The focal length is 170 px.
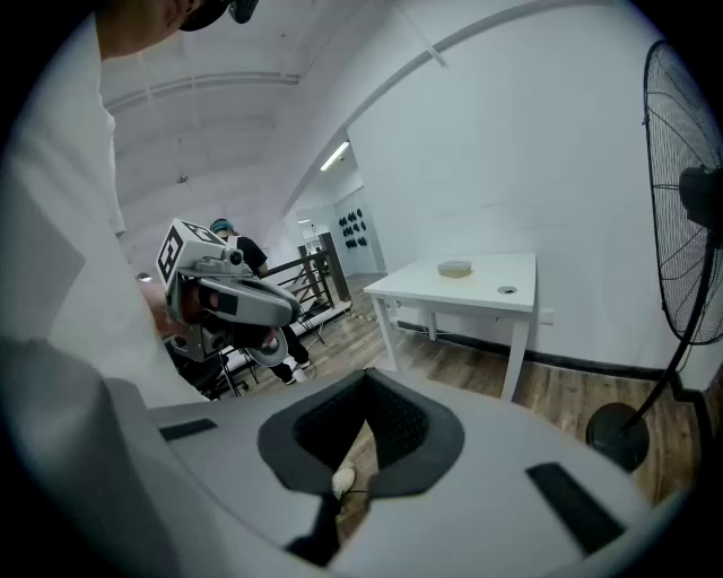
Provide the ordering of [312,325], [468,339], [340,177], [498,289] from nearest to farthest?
[498,289] → [468,339] → [312,325] → [340,177]

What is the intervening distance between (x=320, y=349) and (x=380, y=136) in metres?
2.265

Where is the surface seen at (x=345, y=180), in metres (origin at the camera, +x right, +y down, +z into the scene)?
(-0.497, -2.910, 4.201)

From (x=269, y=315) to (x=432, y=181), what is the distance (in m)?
1.243

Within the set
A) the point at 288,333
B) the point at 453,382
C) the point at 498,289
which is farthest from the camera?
the point at 288,333

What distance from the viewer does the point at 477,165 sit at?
737 mm

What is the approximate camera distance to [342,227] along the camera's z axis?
5185mm

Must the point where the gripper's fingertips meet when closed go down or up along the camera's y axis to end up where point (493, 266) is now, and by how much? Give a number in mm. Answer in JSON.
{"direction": "up", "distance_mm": 148}

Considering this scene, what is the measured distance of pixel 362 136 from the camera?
4.010 ft

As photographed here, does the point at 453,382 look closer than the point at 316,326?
Yes

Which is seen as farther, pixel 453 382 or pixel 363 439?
pixel 453 382

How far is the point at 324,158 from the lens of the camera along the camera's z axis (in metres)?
1.807

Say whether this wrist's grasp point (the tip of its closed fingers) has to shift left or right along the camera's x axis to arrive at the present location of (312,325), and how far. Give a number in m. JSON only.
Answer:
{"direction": "left", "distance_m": 0.776}

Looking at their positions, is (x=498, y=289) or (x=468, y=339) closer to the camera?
(x=498, y=289)

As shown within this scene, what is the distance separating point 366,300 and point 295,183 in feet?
7.603

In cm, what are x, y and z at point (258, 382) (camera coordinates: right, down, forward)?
(-122.3, 111.2, 165.1)

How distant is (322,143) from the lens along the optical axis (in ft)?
5.009

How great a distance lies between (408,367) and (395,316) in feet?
2.497

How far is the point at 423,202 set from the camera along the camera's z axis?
1.108m

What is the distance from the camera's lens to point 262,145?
2.822m

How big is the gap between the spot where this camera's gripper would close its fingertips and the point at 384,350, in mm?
1637

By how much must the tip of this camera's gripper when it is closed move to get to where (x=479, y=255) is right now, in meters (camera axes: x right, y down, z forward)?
(0.724, -0.245, 0.822)

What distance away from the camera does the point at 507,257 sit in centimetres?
74.8

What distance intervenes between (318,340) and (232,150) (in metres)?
4.267

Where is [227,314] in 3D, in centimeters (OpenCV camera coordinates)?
(-12.0, 2.5, 12.7)

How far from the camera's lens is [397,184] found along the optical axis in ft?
3.951

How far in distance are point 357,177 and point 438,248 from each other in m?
3.673
